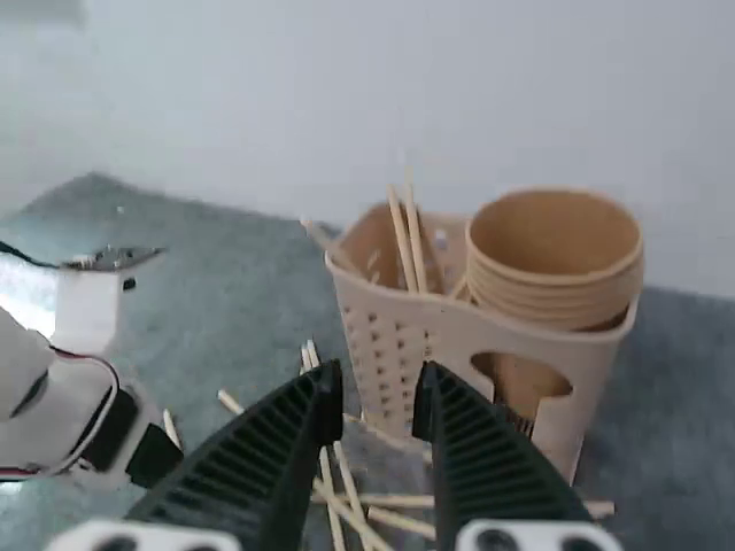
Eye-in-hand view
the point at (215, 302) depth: 0.469 m.
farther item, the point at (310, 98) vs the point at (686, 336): The point at (310, 98).
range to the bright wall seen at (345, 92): 0.466 m.
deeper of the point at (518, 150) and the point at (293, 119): The point at (293, 119).
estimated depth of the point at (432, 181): 0.484 m.
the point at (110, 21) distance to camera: 0.524 m.
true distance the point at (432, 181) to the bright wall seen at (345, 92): 0.113 m.
